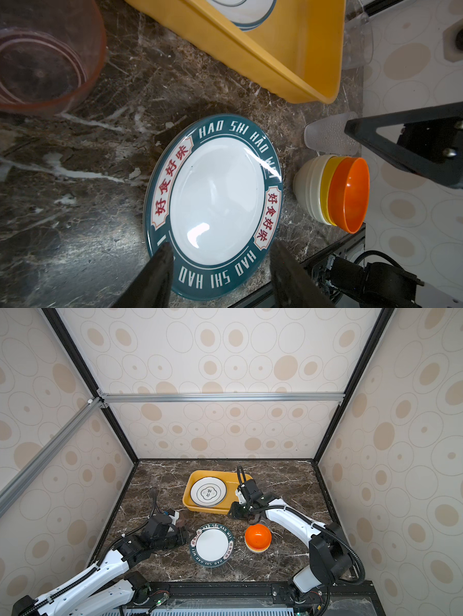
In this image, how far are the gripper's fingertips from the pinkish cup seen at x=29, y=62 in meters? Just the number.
0.184
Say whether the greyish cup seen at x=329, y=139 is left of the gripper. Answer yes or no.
no
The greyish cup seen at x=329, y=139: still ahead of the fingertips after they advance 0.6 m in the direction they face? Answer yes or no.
no
